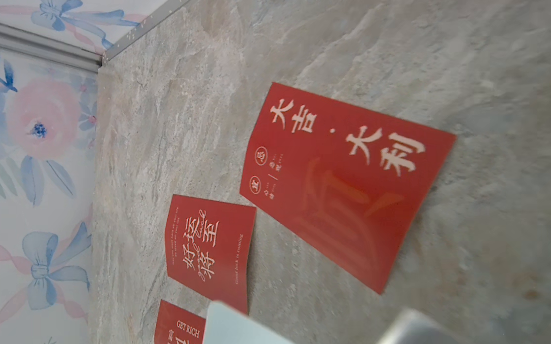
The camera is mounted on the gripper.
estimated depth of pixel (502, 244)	16.9 cm
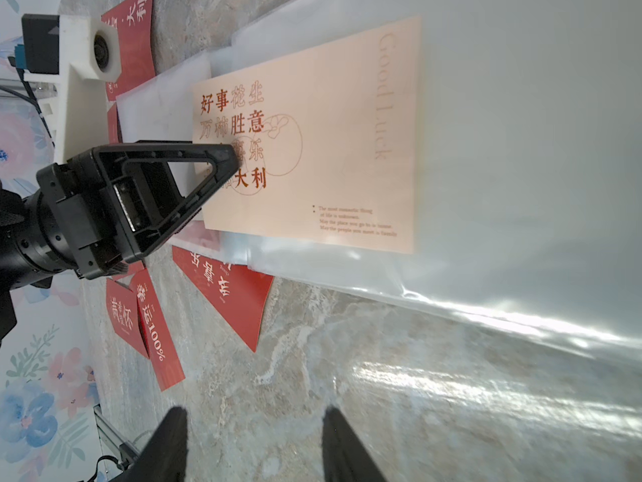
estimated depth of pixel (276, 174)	19.8 cm
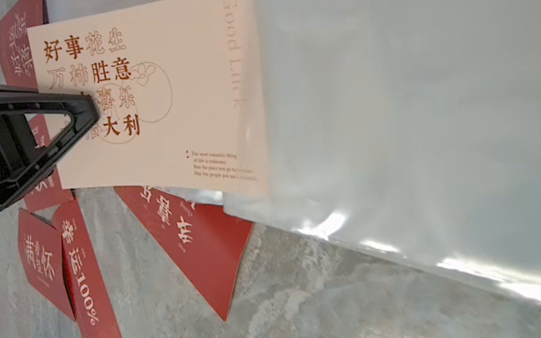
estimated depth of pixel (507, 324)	18.6 cm
